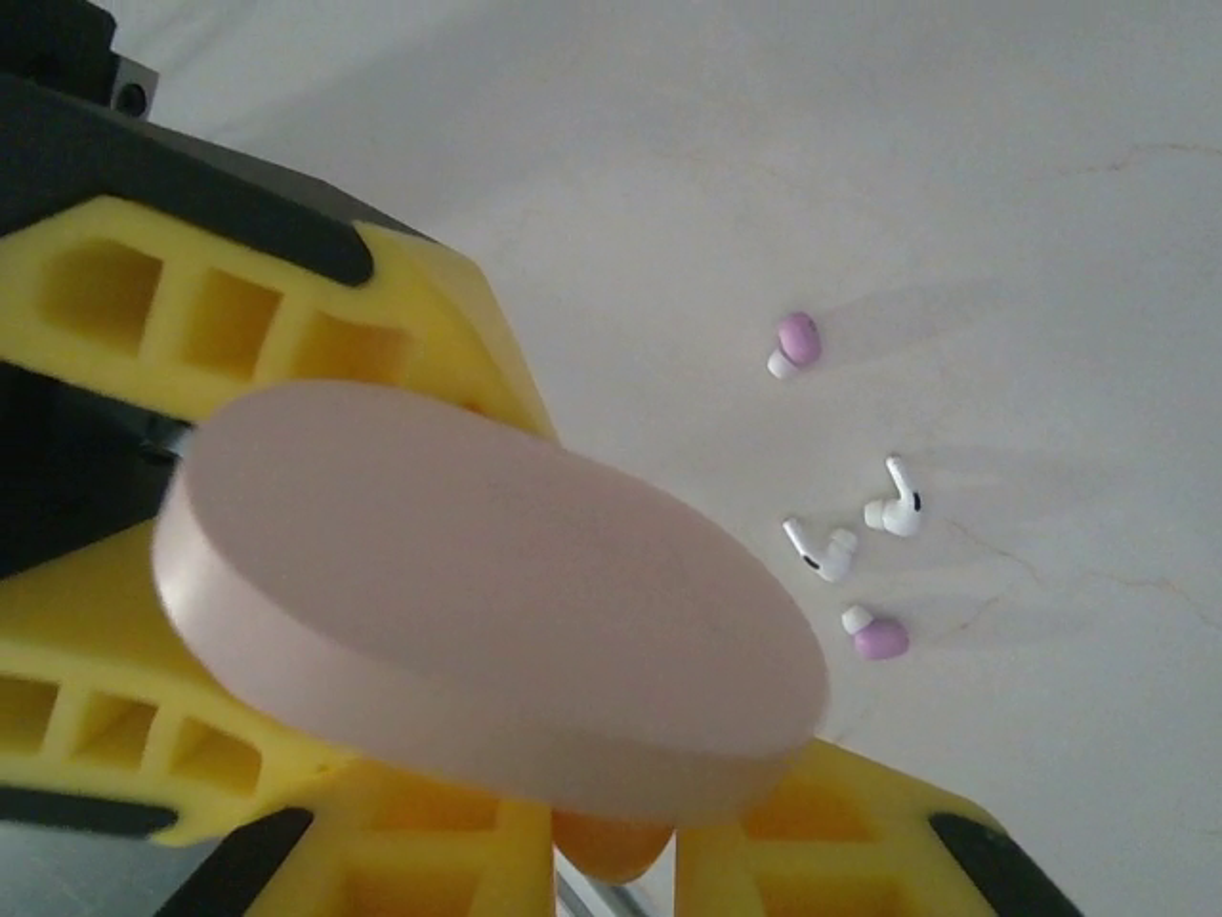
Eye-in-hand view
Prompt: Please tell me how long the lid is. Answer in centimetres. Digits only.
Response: 5.3

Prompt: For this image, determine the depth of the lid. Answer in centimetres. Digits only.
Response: 5.2

